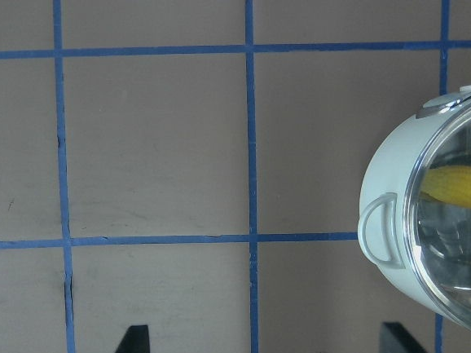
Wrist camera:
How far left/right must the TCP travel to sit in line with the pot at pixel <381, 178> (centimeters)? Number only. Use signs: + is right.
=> 14.6
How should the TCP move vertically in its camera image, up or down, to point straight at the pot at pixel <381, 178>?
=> up
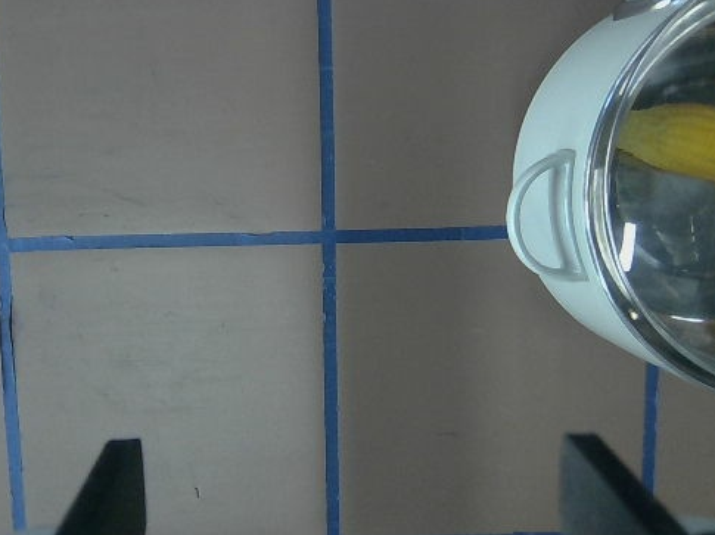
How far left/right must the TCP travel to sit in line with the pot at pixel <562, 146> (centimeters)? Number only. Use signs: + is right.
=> 14.1
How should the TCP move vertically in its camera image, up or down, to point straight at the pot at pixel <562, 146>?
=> up
